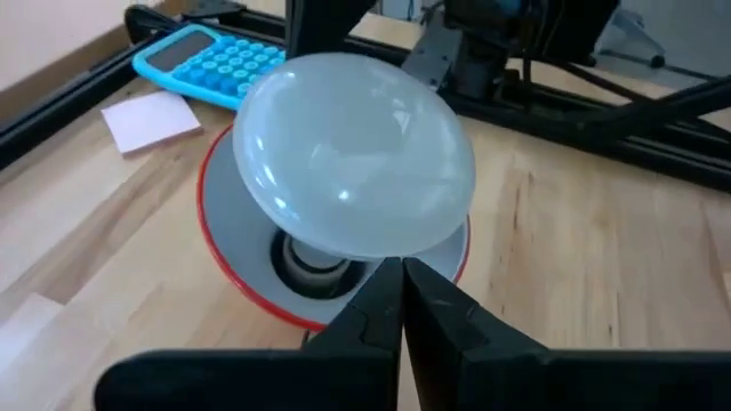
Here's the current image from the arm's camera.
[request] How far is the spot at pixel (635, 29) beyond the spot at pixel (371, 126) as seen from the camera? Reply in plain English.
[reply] 197.0 cm farther.
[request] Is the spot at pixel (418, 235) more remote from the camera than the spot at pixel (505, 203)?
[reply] No
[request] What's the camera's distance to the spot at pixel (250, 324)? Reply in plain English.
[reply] The spot at pixel (250, 324) sits about 25.7 cm away.
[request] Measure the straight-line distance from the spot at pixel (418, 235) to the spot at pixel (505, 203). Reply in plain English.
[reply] I get 25.0 cm.
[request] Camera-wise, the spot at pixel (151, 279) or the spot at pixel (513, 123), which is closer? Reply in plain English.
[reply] That would be the spot at pixel (151, 279).
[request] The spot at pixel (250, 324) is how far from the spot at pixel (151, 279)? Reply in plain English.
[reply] They're about 8.5 cm apart.
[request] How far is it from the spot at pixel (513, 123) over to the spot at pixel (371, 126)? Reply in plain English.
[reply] Just about 32.5 cm.
